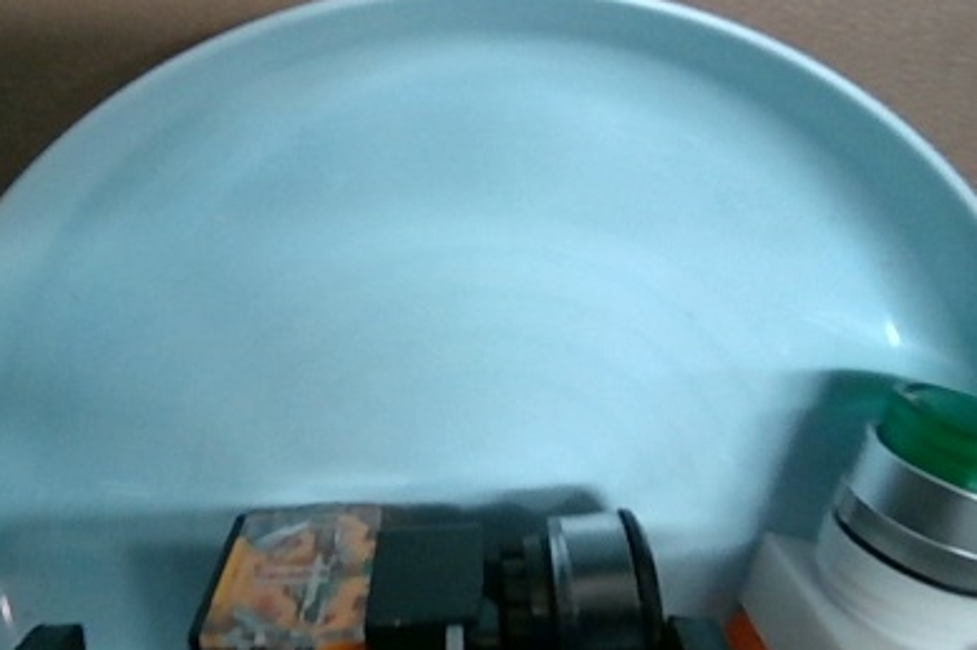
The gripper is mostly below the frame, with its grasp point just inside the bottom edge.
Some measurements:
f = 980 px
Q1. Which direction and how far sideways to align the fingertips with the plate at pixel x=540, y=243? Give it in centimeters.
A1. right 2.5

